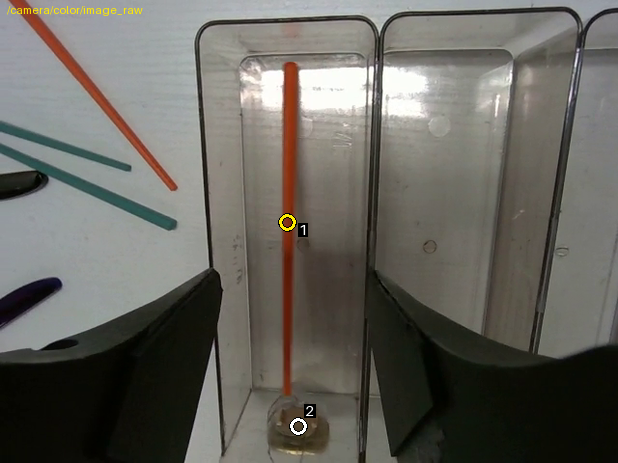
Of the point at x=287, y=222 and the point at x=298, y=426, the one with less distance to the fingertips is the point at x=287, y=222.
